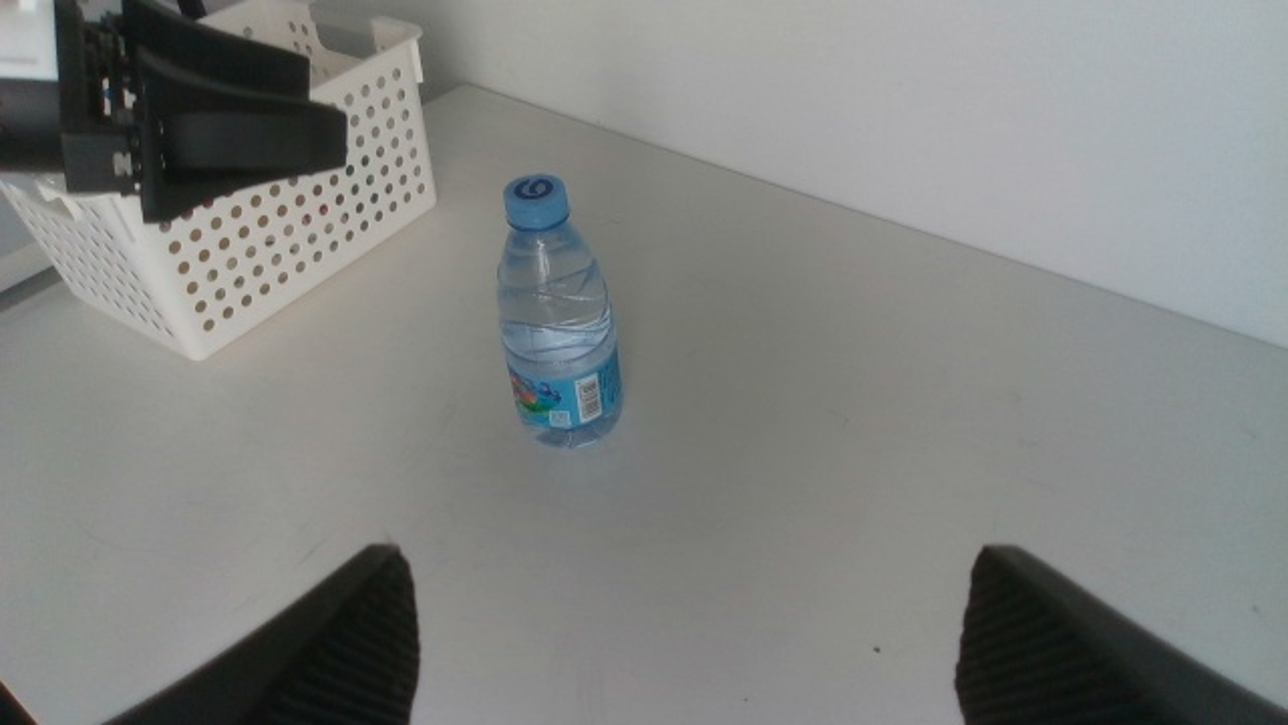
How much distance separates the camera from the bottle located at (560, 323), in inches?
18.7 in.
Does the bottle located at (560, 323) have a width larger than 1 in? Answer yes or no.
Yes.
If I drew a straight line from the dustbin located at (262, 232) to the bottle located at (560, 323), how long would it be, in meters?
0.262 m.
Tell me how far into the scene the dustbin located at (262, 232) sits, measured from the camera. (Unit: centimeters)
61.6 cm.
